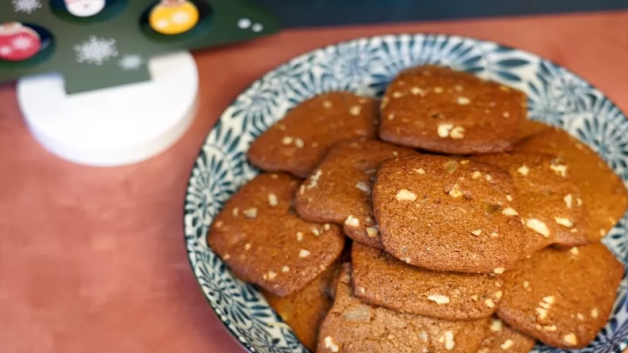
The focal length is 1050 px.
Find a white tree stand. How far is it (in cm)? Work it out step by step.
Location: (113, 113)
Opposite edges: (28, 126), (197, 100)
Apparent size = √((197 - 28)² + (126 - 100)²) = 171 px
Actual size ≈ 8.8 cm
Distance from the camera = focal length · actual size / apparent size = 1050 · 8.8 / 171 = 54.0 cm
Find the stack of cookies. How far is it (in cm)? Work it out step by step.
Location: (426, 230)
Opposite edges: (217, 218), (610, 252)
Apparent size = √((610 - 217)² + (252 - 218)²) = 394 px
Actual size ≈ 17.2 cm
Distance from the camera = focal length · actual size / apparent size = 1050 · 17.2 / 394 = 45.8 cm
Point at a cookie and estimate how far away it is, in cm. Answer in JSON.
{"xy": [393, 346], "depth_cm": 44.1}
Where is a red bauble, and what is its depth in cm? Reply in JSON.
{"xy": [14, 42], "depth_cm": 51.2}
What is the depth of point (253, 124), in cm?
51.7
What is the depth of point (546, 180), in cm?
46.8
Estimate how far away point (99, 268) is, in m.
0.51
